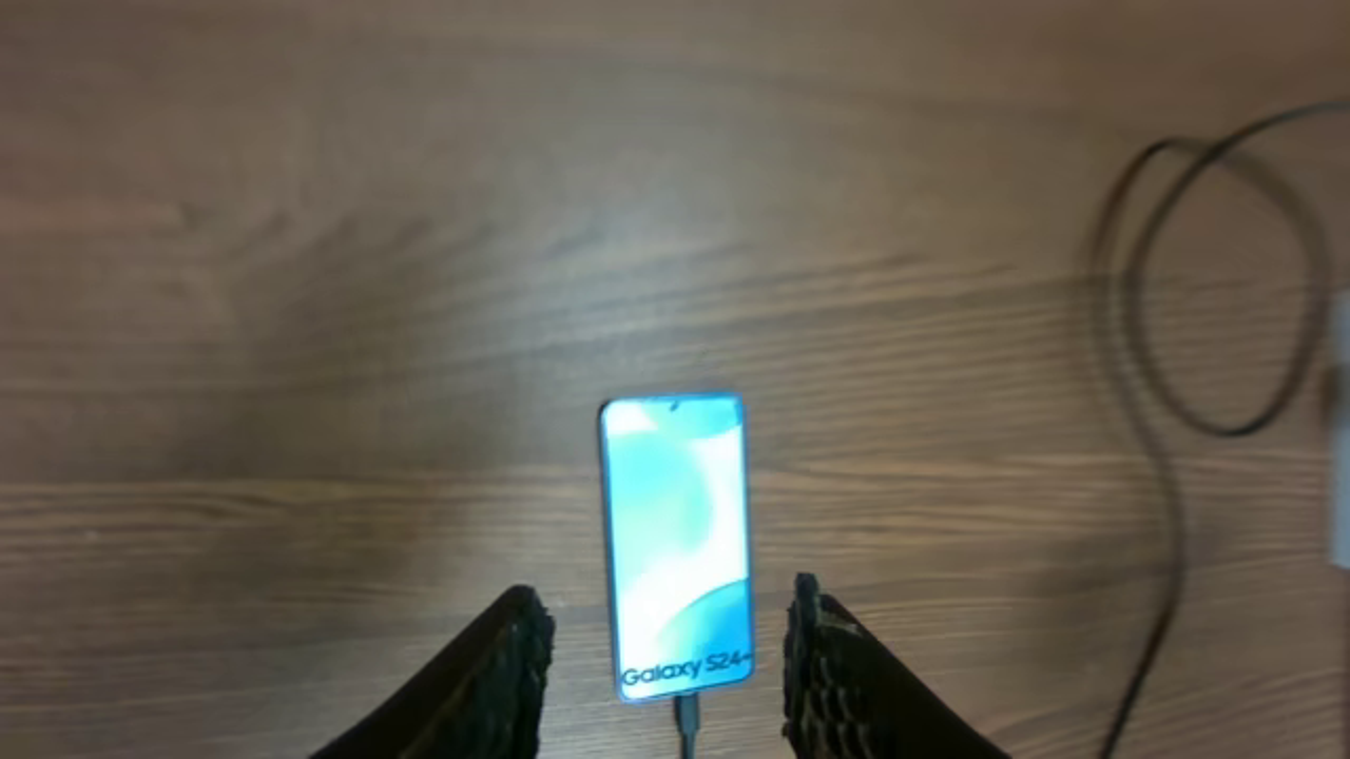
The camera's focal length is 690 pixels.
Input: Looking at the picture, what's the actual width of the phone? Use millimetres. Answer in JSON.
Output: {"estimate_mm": 74}
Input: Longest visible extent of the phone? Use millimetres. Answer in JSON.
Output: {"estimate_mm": 156}
